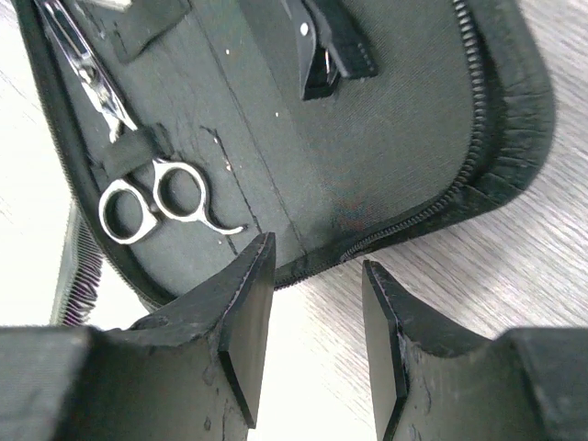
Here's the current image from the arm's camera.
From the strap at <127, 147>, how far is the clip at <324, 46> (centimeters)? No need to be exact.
10 cm
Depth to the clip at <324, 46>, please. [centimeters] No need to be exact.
13 cm
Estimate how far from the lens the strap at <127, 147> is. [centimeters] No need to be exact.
18 cm
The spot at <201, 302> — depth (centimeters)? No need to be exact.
9 cm
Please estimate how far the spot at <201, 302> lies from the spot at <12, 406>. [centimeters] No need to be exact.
6 cm
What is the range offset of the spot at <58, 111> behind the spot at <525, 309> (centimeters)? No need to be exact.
6 cm
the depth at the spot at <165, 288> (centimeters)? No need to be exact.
19 cm
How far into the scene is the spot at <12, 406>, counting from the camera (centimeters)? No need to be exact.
3 cm
